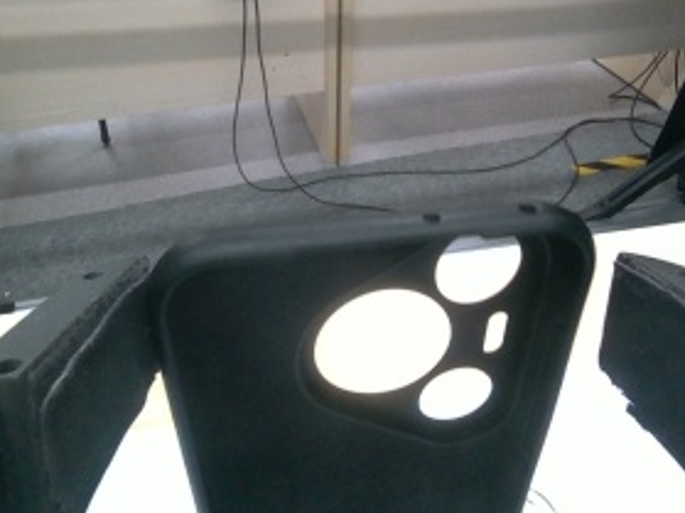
Please report the distance between the lens and the spot at [313, 116].
1.54 m
Which sits closer to the camera, the spot at [131, 111] or the spot at [33, 38], in this frame?
The spot at [33, 38]
Looking at this photo, what's the depth of the spot at [74, 106]?
1.22 m
Please determine how far apart the spot at [74, 106] and the spot at [131, 111] are.
0.13 m
what depth is the spot at [644, 136] at
1.74 m
Give me the depth of the spot at [357, 109].
1.82 m
How far off is the spot at [148, 425] from whoever took this picture?
0.24 m
how far the spot at [357, 109] from the spot at [644, 136]
0.94 m
